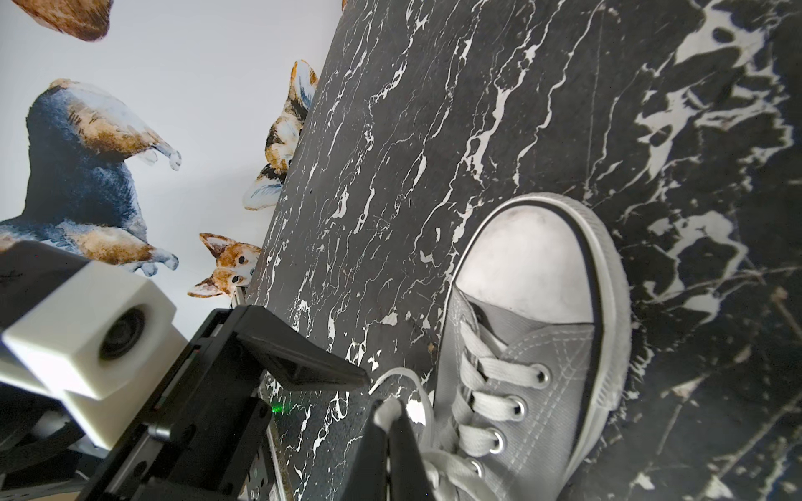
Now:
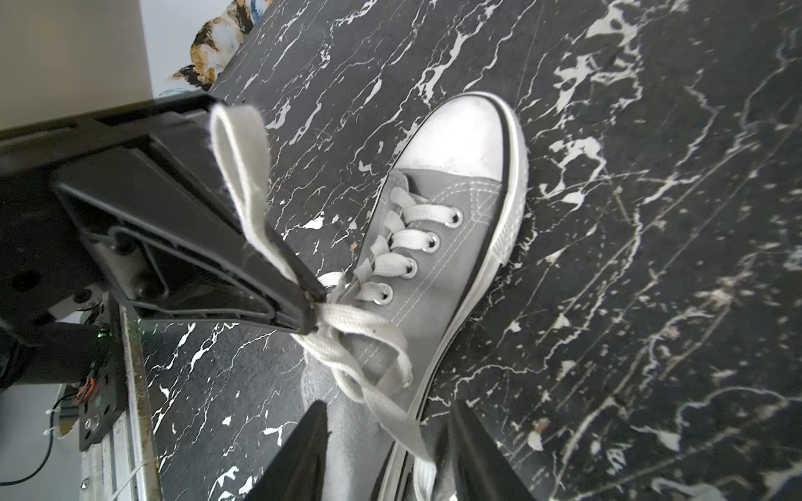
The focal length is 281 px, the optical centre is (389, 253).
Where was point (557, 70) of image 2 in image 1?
[639, 118]
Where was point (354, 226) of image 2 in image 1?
[427, 324]
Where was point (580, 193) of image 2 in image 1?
[712, 297]
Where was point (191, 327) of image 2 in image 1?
[307, 414]
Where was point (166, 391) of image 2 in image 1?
[299, 472]
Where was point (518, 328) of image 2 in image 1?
[650, 485]
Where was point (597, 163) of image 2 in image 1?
[731, 251]
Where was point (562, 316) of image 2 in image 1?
[717, 480]
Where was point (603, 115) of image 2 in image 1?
[729, 177]
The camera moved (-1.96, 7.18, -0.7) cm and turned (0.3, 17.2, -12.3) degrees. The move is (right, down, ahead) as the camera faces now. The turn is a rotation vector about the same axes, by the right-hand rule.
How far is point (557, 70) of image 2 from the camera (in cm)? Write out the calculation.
In image 1: (639, 118)
Lens distortion: small, but non-square pixels can throw off triangulation
Depth ≈ 18.3 cm
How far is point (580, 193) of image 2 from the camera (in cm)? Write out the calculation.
In image 1: (712, 297)
Lens distortion: small
Corrected for the turn = (712, 297) rotated by (-0.3, -17.2, 12.3) degrees = (552, 333)
Shift in y = 333 - 193 = 140 px
Pixels from centre = 333 - 253 = 80 px
Depth = (focal length · move down - pixels from centre · move ahead) / shift = (281 · 7.18 - 80 · (-0.7)) / 140 = (2017.58 - (-56)) / 140 = 2073.58 / 140 = 14.8 cm
